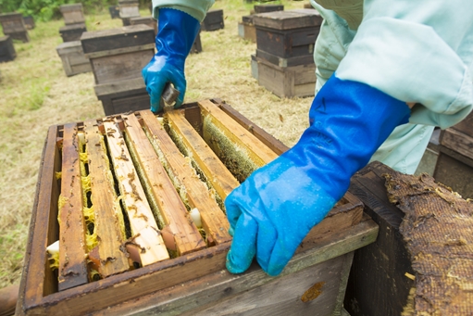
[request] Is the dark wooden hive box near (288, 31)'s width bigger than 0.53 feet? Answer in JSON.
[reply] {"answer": true}
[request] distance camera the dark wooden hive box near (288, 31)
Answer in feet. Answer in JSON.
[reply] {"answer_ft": 8}
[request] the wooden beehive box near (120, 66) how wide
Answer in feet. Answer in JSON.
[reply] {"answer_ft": 1}
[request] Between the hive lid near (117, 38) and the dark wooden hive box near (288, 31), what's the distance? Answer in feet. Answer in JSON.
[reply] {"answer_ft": 3}
